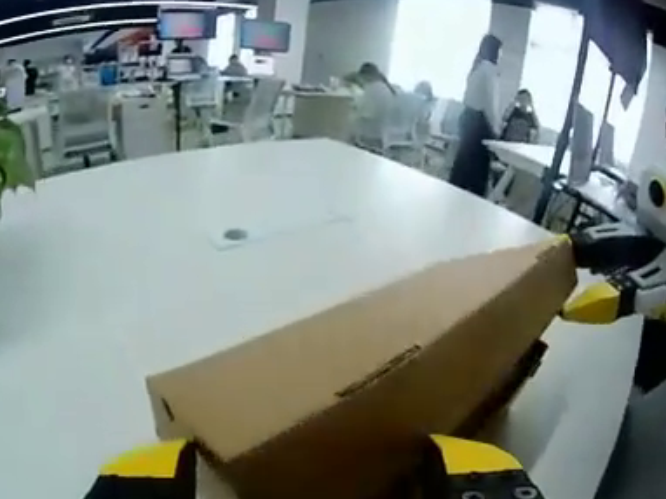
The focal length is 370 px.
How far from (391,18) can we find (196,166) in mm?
5673

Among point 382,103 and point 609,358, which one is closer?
point 609,358

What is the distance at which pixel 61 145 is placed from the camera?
2.283m

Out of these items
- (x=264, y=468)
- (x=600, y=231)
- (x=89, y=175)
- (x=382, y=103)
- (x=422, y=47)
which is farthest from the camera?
(x=422, y=47)

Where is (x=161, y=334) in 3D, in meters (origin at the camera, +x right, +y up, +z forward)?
(-0.187, -0.090, 0.363)

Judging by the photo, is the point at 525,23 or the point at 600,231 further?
the point at 525,23

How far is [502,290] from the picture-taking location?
0.172 m

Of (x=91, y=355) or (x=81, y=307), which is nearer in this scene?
(x=91, y=355)

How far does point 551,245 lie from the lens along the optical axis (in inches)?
9.44

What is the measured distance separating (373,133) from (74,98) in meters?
2.644

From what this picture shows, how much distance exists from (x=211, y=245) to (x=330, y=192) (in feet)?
1.149

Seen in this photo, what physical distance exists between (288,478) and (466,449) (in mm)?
56

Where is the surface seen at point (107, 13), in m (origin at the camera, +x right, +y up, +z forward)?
(-3.847, 4.293, 4.568)

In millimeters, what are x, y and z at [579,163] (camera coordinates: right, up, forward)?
(768, 283, 937)

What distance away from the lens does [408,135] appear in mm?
3480

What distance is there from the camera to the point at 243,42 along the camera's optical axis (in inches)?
128.35

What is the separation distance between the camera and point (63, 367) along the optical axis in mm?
289

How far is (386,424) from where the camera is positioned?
0.115 meters

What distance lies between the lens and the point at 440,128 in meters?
4.689

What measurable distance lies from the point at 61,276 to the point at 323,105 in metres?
3.947

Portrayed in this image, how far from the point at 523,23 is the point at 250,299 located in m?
5.349

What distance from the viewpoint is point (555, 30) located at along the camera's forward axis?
11.616ft

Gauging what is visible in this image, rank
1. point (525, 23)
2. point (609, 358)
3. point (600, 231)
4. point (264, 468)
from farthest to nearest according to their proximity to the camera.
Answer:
point (525, 23) > point (609, 358) > point (600, 231) > point (264, 468)
